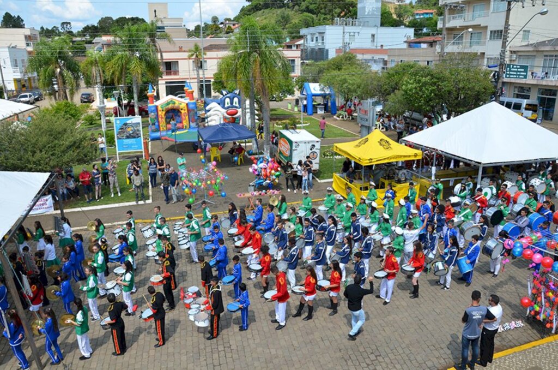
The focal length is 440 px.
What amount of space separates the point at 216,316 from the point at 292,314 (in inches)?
83.0

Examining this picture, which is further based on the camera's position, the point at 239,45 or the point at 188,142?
the point at 188,142

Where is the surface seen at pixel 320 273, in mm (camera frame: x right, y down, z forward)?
(1106, 2335, 11625)

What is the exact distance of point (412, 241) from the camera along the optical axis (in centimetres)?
1223

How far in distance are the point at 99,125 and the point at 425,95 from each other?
92.4 ft

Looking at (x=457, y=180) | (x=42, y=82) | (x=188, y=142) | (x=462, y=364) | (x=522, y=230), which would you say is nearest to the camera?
(x=462, y=364)

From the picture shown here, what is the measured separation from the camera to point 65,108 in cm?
3284

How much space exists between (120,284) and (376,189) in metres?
12.0

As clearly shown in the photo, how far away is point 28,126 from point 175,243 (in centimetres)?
833

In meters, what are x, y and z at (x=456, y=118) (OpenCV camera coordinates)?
(8.00, -3.01, 19.75)

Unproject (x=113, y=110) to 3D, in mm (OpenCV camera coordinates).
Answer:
(-15612, -6999, 41219)

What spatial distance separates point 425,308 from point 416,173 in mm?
10027

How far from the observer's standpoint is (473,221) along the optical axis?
1380 centimetres

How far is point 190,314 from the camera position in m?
9.16

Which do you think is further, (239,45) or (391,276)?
(239,45)

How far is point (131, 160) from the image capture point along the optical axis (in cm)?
2497

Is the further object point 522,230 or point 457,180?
point 457,180

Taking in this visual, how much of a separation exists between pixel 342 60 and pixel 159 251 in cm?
3793

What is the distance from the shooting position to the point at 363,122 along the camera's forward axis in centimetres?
2497

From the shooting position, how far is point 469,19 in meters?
45.9

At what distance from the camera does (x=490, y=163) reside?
16.5 meters

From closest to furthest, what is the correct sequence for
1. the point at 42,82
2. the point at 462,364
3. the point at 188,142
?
the point at 462,364
the point at 188,142
the point at 42,82

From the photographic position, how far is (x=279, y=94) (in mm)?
41125
